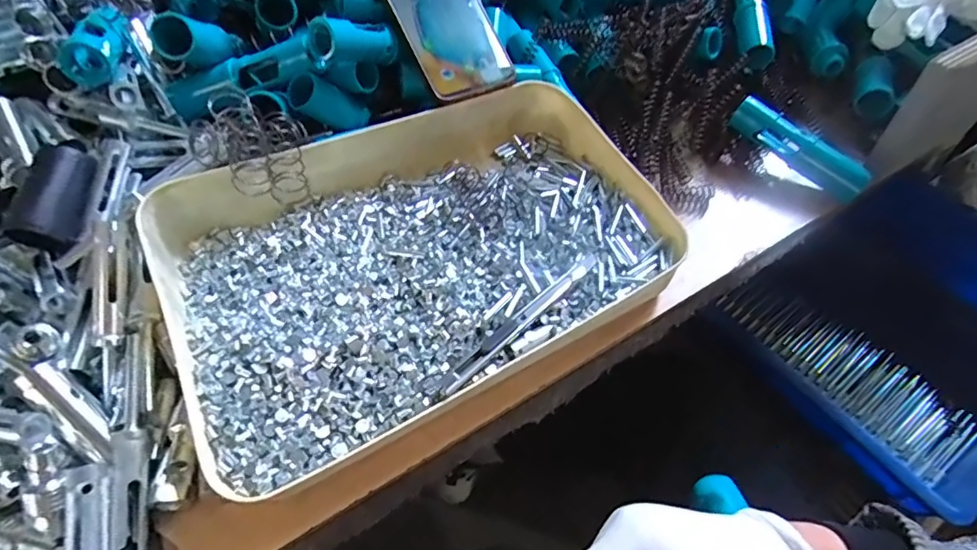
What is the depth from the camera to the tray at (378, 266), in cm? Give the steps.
Edge pixels: (173, 363), (680, 219)
Real size across the view ≈ 36.6 cm
Apparent size = √((680 − 173)² + (363 − 219)²) = 527 px
Focal length ≈ 530 px
Depth = focal length × real size ÷ apparent size = 530 × 36.6 ÷ 527 = 36.8 cm
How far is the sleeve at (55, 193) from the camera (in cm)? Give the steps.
Edge pixels: (68, 145), (35, 247)
Real size across the view ≈ 6.9 cm
Apparent size = √((68 − 35)² + (247 − 145)²) = 107 px
Depth = focal length × real size ÷ apparent size = 530 × 6.9 ÷ 107 = 34.2 cm
